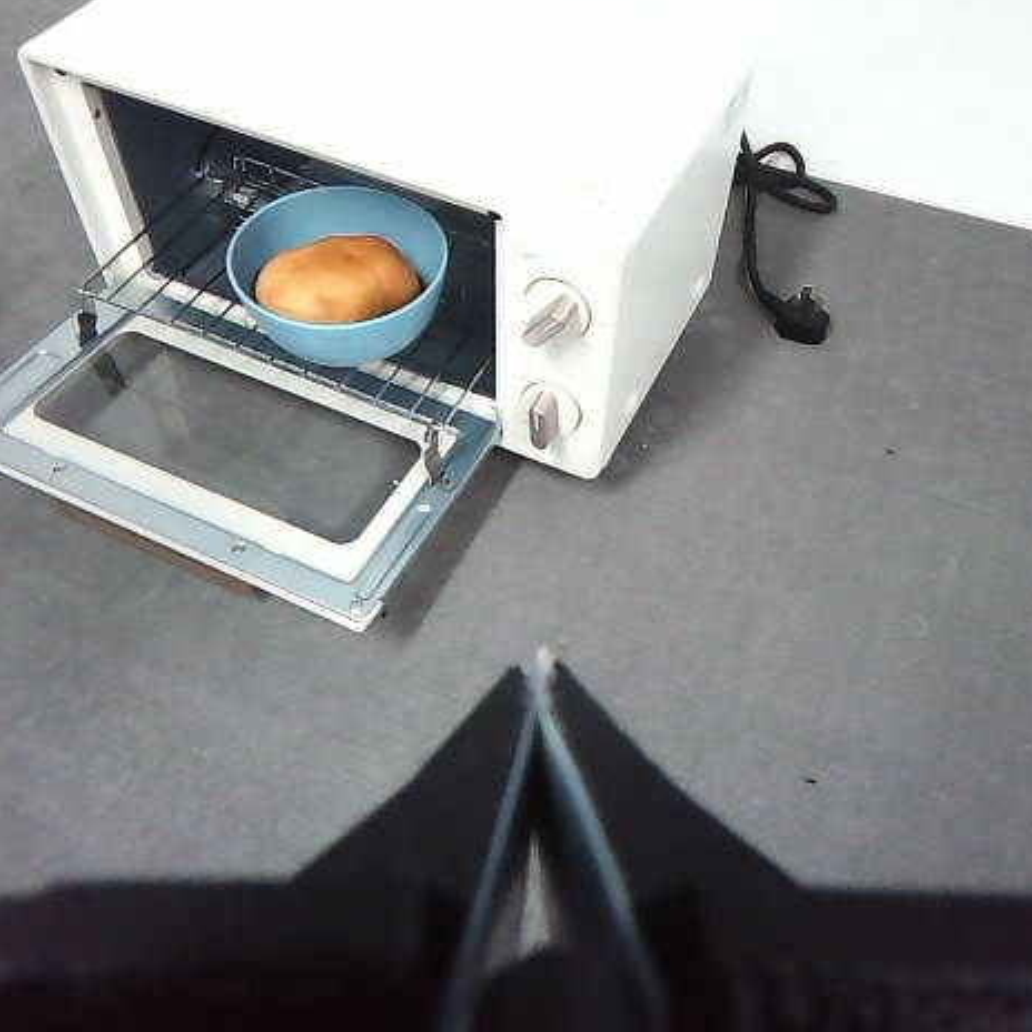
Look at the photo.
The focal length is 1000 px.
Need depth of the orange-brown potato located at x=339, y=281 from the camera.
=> That's 53.2 cm.
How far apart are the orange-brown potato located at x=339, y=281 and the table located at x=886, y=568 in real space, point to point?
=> It comes to 35.9 cm.
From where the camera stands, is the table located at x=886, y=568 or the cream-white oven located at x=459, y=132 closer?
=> The nearer one is the cream-white oven.
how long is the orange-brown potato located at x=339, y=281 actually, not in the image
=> Roughly 8.8 cm.
